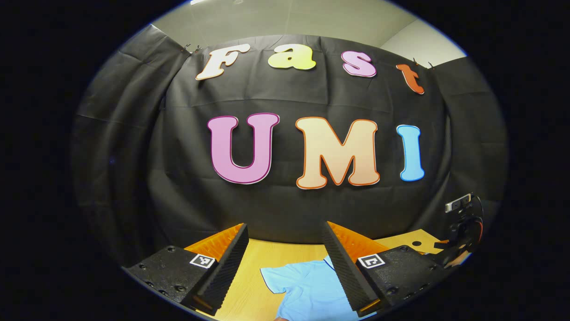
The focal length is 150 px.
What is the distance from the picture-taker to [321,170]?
52.9 centimetres

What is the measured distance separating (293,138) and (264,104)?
0.217 metres

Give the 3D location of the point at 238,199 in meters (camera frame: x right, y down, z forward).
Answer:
(-0.190, 0.182, 0.570)

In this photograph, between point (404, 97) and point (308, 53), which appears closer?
point (404, 97)

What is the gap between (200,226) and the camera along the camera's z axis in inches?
22.92

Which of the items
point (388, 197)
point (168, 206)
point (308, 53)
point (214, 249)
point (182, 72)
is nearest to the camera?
point (214, 249)

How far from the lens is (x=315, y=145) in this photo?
1.752 feet

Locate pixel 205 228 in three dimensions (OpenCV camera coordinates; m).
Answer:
(-0.393, 0.378, 0.588)

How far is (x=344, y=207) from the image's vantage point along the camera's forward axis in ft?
1.712

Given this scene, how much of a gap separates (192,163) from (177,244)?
1.838 feet

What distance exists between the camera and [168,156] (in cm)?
60.1

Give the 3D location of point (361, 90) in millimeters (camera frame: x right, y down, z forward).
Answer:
(357, -374, 559)

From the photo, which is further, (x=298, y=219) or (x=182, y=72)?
(x=182, y=72)

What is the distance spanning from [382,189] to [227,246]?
60.1cm

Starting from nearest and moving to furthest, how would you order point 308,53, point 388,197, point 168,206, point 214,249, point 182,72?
point 214,249 → point 388,197 → point 168,206 → point 308,53 → point 182,72

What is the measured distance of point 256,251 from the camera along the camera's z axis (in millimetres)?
484

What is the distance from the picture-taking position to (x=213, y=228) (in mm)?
601

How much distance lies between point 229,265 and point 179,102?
929mm

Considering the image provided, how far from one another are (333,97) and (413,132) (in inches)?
16.43

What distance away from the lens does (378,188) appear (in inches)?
19.69

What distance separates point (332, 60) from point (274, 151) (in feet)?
2.153

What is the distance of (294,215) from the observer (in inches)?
21.56

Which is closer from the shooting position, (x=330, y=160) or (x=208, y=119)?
(x=330, y=160)
